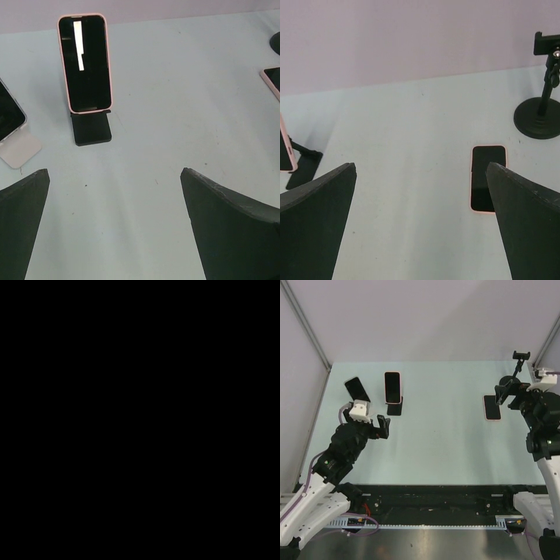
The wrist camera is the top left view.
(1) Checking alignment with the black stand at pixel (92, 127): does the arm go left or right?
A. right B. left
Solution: B.
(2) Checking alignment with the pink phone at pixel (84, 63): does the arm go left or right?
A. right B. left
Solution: B.
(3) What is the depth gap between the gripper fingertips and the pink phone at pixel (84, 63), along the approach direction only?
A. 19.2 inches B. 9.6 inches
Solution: B.
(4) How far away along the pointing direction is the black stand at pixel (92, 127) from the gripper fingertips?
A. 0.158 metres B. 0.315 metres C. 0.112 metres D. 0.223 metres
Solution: D.
